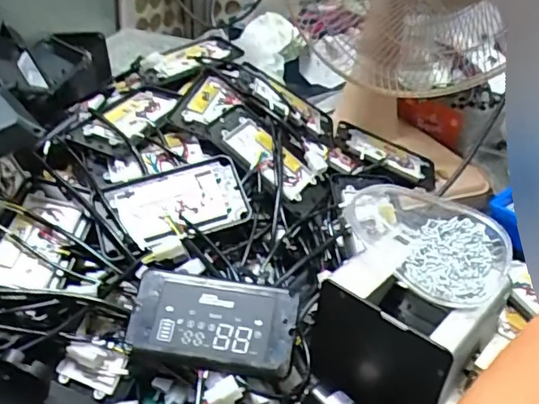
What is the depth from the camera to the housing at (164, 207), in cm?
60.2
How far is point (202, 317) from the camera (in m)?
0.52
